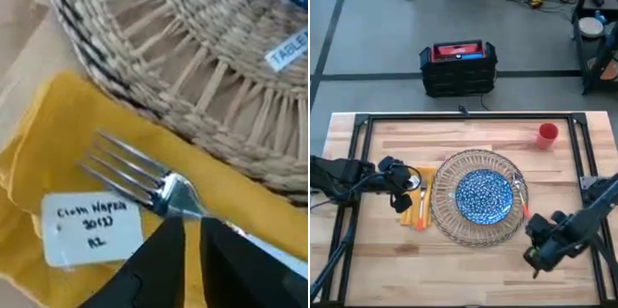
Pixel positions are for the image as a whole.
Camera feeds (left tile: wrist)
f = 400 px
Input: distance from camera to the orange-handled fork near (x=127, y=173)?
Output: 8.0 inches
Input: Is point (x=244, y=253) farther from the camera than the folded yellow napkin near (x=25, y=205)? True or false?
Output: false
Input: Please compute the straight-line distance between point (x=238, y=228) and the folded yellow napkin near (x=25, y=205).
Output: 4.2 inches
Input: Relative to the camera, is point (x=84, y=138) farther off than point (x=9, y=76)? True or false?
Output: false
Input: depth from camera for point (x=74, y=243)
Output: 7.5 inches
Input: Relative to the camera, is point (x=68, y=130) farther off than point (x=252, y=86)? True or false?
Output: false
